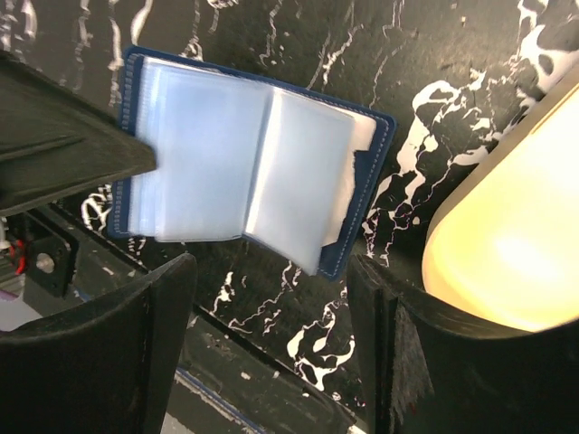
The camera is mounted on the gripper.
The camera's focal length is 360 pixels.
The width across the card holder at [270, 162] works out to 11.7 centimeters.
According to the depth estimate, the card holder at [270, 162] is 20.9 centimeters from the camera.
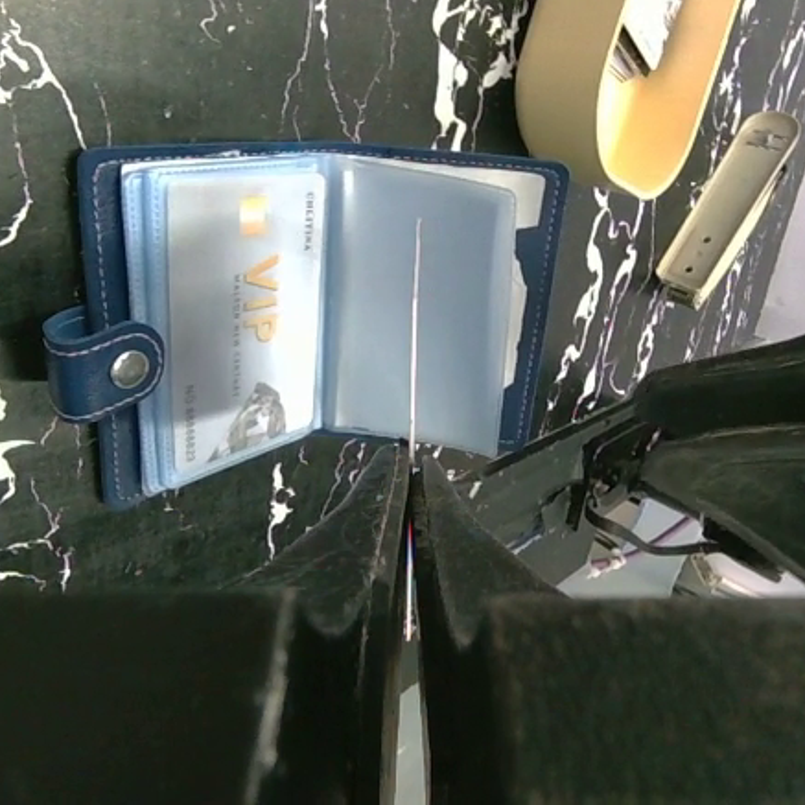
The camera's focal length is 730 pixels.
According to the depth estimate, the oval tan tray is 34.8 centimeters from the camera.
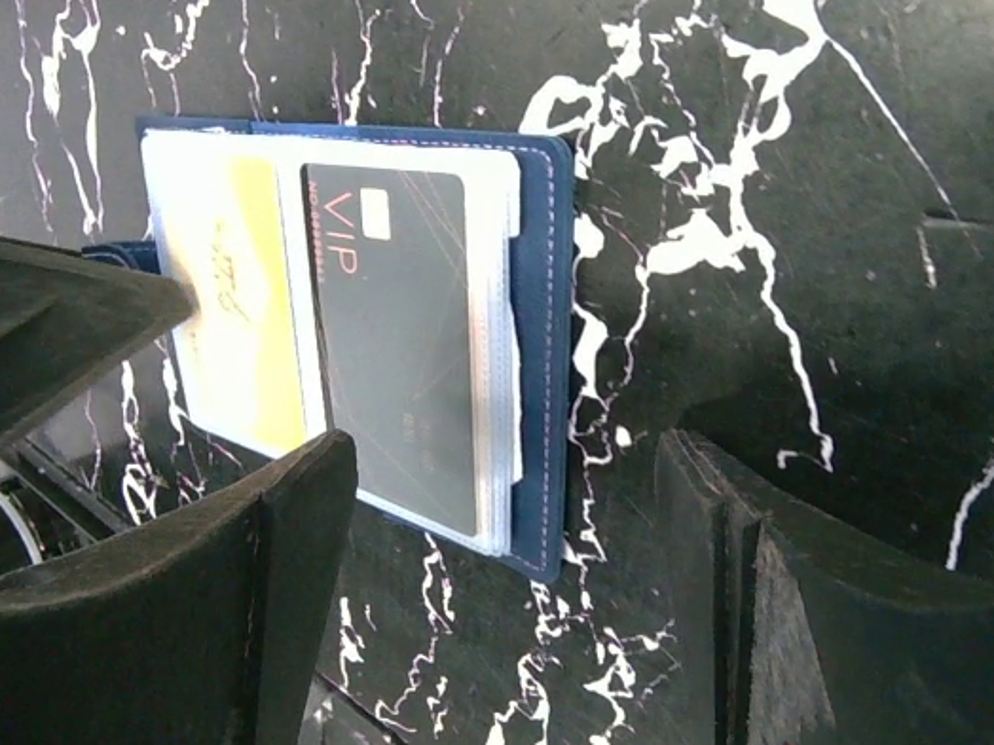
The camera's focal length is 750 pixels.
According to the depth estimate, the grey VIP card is 17.6 centimeters from the camera.
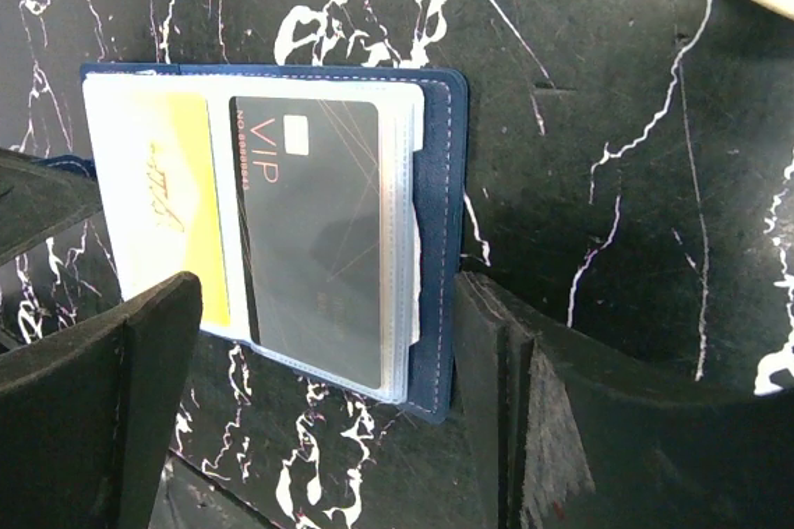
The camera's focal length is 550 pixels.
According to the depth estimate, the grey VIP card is 16.0 centimeters from the camera.
